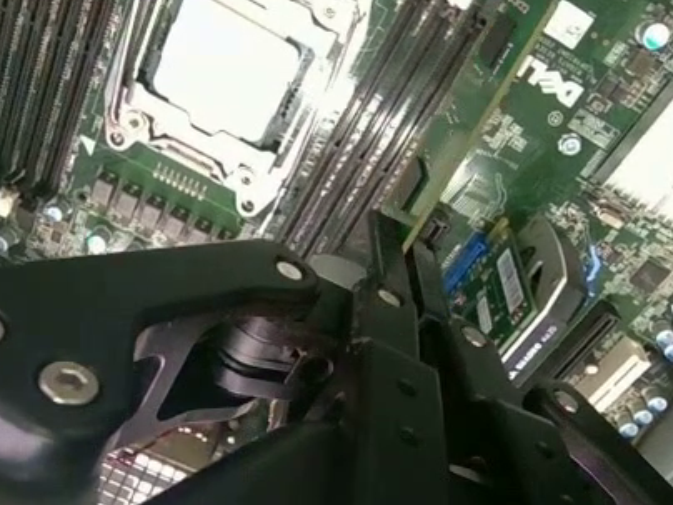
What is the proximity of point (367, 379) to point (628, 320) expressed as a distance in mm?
218

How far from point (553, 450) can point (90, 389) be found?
0.212 feet

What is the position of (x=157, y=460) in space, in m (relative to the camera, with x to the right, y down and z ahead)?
(-0.080, 0.093, 0.291)

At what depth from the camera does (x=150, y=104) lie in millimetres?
243

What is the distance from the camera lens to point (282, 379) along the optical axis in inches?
4.38

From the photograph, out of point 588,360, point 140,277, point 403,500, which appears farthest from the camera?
point 588,360

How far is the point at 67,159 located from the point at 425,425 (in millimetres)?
223

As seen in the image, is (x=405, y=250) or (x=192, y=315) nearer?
(x=192, y=315)

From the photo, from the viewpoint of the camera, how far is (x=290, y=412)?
0.110m

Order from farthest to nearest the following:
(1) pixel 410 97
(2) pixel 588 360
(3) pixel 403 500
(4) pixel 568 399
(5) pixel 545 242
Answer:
(2) pixel 588 360 > (1) pixel 410 97 > (5) pixel 545 242 > (4) pixel 568 399 > (3) pixel 403 500

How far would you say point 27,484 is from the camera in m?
0.066

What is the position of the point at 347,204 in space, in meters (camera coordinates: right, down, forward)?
(0.004, -0.019, 0.260)

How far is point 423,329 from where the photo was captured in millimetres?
131

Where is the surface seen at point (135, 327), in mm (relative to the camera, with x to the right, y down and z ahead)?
(-25, 10, 83)

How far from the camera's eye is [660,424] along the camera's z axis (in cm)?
29.2

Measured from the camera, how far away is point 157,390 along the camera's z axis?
0.309 ft

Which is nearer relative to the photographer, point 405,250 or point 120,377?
point 120,377

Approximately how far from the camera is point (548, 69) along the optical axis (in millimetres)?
229

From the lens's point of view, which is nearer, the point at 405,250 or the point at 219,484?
the point at 219,484

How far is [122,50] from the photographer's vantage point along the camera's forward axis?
0.786ft

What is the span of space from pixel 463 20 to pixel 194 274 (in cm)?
16.0

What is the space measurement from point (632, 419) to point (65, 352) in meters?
0.278

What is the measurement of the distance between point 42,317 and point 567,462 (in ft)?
0.240
